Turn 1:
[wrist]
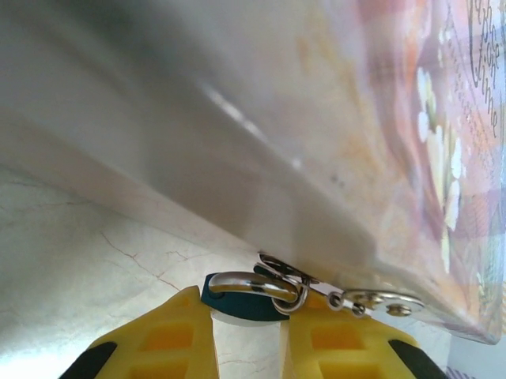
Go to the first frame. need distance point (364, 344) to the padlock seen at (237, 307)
1.3 inches.
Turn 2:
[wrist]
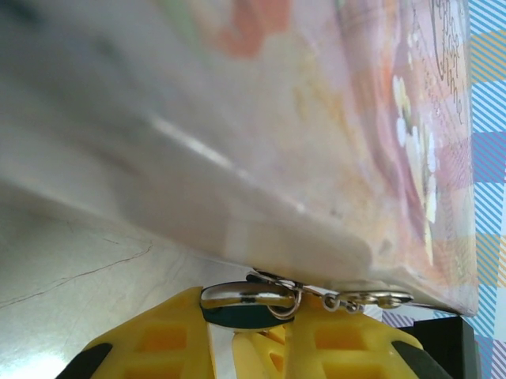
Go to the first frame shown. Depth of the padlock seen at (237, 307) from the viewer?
3.2 inches.
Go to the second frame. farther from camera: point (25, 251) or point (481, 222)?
Point (481, 222).
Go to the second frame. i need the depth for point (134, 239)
5.1 inches.
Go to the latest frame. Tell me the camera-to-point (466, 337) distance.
5.3 inches.
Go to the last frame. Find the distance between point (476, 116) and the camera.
21.6 inches.
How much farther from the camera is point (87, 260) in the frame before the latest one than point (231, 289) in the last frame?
1.2 inches.
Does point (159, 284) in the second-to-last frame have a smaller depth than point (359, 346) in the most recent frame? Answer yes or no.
No.
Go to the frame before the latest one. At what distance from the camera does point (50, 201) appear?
3.8 inches.
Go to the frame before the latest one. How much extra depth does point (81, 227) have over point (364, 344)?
1.7 inches.
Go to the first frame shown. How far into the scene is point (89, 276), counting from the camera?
4.2 inches.
